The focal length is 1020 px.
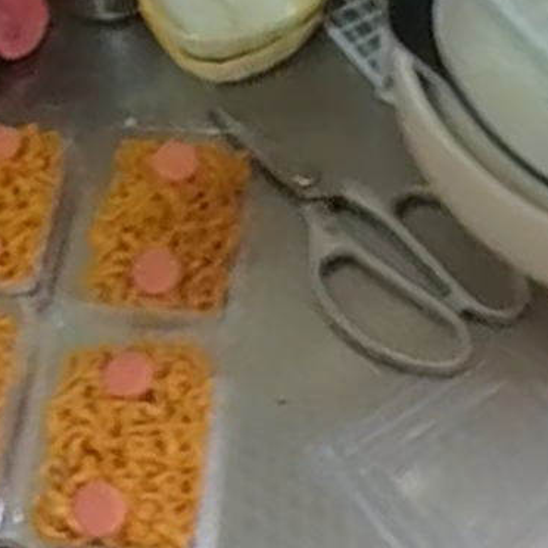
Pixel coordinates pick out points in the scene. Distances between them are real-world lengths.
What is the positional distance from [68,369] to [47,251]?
65 millimetres

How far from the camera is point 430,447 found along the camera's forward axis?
0.457 m

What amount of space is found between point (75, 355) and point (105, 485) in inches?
2.61

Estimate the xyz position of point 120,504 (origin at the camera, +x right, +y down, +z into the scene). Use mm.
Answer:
(-65, 97, 431)

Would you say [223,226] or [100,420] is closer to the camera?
[100,420]

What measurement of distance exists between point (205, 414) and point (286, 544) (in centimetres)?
6.5

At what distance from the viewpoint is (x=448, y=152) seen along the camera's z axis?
1.479 feet

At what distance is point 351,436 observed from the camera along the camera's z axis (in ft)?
1.509

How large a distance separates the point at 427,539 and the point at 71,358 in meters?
0.176

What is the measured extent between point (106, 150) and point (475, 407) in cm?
22.1

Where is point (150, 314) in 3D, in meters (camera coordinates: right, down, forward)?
(-0.058, 0.019, 0.481)

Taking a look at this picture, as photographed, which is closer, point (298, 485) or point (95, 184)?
point (298, 485)

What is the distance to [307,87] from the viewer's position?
0.590 metres

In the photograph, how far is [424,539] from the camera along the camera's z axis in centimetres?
44.0

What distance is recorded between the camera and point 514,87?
508mm

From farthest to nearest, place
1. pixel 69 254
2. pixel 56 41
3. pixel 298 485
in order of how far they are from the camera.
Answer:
pixel 56 41 → pixel 69 254 → pixel 298 485

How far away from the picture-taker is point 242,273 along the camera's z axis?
0.493 m

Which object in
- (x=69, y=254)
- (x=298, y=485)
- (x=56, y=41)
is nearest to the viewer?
(x=298, y=485)

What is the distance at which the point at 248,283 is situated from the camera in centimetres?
49.2

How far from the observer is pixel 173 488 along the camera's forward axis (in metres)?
0.439

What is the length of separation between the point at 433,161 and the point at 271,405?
0.428 feet

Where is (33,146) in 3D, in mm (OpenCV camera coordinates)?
(-124, -66, 513)

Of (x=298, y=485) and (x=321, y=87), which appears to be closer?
(x=298, y=485)
